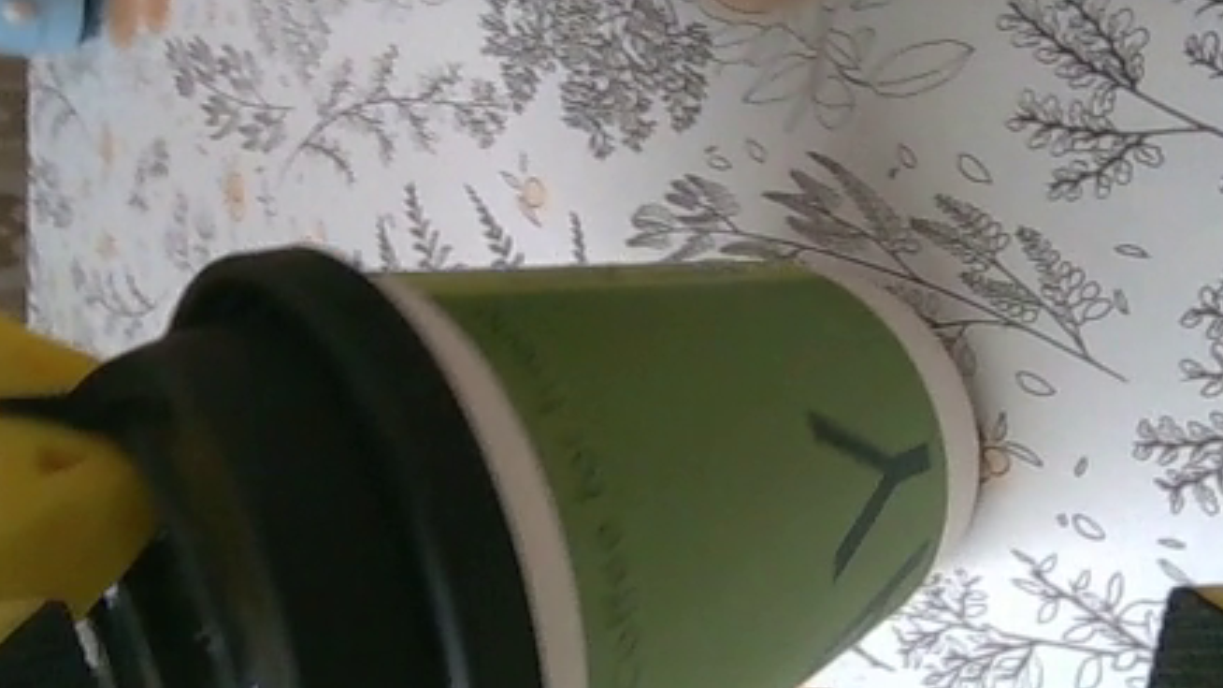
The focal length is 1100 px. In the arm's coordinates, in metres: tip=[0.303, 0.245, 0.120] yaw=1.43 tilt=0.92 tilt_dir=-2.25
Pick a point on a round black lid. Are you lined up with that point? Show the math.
Round black lid: pixel (309, 593)
Where the gripper would land if lowered straight down: (1151, 444)
Offset right in the picture: about -0.023 m
Offset up in the picture: about 0.002 m
Picture right, in the arm's axes = (cos(yaw), sin(yaw)) = (cos(1.43), sin(1.43)) = (0.140, 0.990)
Picture up, in the arm's axes = (-sin(yaw), cos(yaw)) = (-0.990, 0.140)
Move = offset right * picture right + offset up * picture up = -0.023 * (0.140, 0.990) + 0.002 * (-0.990, 0.140) = (-0.005, -0.022) m
Target = tip + move = (0.303, 0.245) + (-0.005, -0.022) = (0.298, 0.223) m
Length of the move = sqrt((-0.005)^2 + (-0.022)^2) = 0.023 m
Lined up (within 0.02 m)? 0.023 >= 0.02, so no
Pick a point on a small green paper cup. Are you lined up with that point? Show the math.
Small green paper cup: pixel (744, 481)
Where the gripper would land if lowered straight down: (1151, 444)
Offset right in the picture: about -0.020 m
Offset up in the picture: about 0.003 m
Picture right, in the arm's axes = (cos(yaw), sin(yaw)) = (cos(1.43), sin(1.43)) = (0.140, 0.990)
Picture up, in the arm's axes = (-sin(yaw), cos(yaw)) = (-0.990, 0.140)
Move = offset right * picture right + offset up * picture up = -0.020 * (0.140, 0.990) + 0.003 * (-0.990, 0.140) = (-0.006, -0.019) m
Target = tip + move = (0.303, 0.245) + (-0.006, -0.019) = (0.297, 0.226) m
Length of the move = sqrt((-0.006)^2 + (-0.019)^2) = 0.01992 m
Lined up (within 0.02 m)? 0.01992 < 0.02, so yes
